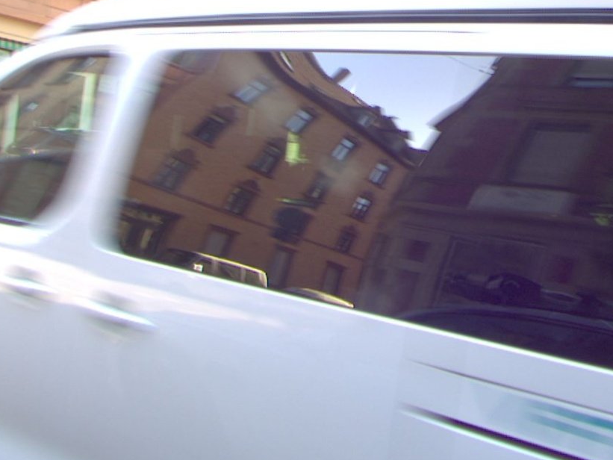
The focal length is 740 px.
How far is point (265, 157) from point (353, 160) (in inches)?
10.8

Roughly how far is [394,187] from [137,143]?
0.96 m

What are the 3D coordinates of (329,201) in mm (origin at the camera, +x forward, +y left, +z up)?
(1653, -54, 62)

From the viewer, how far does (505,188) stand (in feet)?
4.40

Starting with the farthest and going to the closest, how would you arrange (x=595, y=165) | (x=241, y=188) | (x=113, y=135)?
1. (x=113, y=135)
2. (x=241, y=188)
3. (x=595, y=165)

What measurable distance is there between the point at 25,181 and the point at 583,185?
6.79 ft

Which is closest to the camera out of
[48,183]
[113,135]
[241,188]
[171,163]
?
[241,188]

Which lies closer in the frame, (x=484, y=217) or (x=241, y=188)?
(x=484, y=217)

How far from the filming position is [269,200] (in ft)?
5.56

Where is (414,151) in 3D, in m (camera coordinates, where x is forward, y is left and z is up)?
(1.48, -0.22, 0.15)

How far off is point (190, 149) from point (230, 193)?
0.92 ft

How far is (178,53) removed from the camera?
2.11 m

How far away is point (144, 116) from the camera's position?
2135mm

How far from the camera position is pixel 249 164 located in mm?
1967

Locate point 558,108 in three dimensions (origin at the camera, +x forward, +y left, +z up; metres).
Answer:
(1.32, -0.47, 0.22)

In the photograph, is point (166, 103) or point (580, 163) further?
point (166, 103)

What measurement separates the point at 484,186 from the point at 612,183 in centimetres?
23

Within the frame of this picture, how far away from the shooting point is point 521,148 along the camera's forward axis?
4.94 feet

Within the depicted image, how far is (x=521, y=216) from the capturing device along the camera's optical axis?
4.21ft

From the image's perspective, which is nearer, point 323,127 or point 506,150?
point 506,150

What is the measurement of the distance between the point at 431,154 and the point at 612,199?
1.17ft

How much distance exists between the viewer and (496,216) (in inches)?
52.7

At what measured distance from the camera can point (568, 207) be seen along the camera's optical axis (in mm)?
1242
